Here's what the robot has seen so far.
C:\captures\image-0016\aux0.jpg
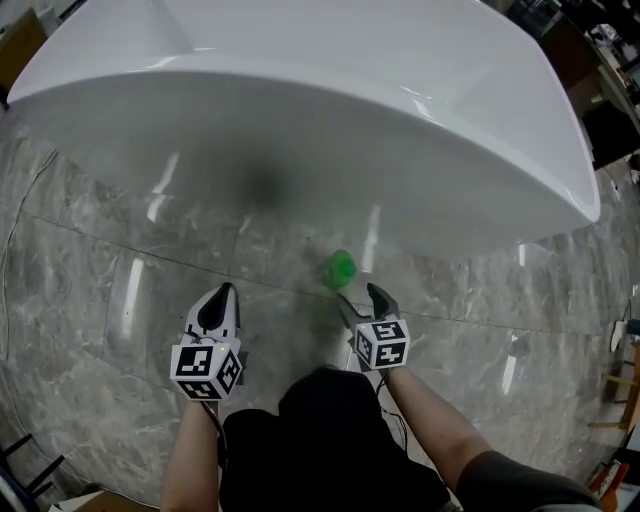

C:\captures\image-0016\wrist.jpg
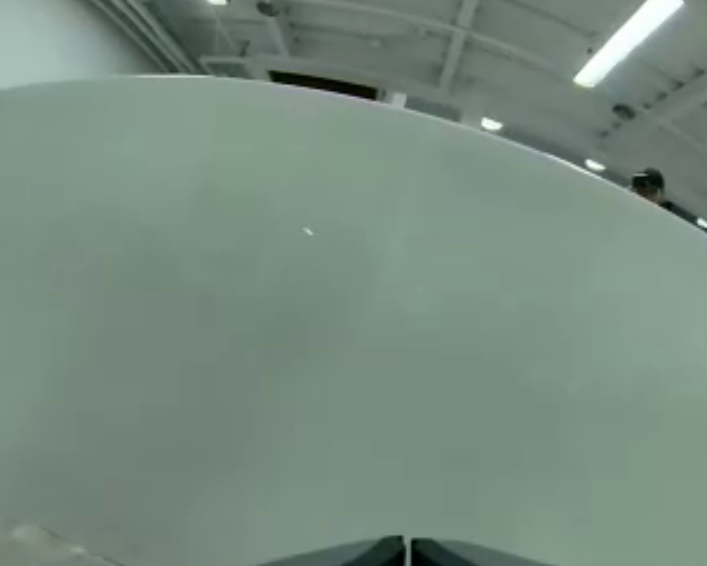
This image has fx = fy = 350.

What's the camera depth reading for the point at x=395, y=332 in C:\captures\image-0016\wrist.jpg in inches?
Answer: 12.2 inches
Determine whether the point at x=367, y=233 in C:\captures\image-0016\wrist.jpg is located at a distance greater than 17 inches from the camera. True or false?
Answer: false
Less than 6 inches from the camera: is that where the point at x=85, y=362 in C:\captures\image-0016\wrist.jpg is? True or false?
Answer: false
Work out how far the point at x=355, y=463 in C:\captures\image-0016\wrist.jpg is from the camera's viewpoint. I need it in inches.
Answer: 12.1 inches
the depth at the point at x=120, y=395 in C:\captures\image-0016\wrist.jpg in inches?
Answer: 13.0 inches
